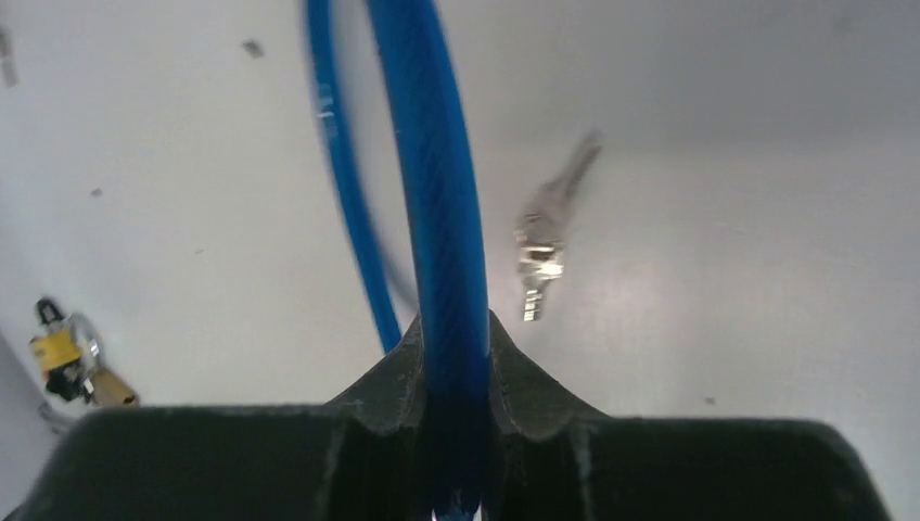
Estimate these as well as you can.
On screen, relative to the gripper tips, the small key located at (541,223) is higher.
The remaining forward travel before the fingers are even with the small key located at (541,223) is 5.2 centimetres.
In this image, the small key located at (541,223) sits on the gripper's right.
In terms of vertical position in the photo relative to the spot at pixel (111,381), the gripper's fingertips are further up.
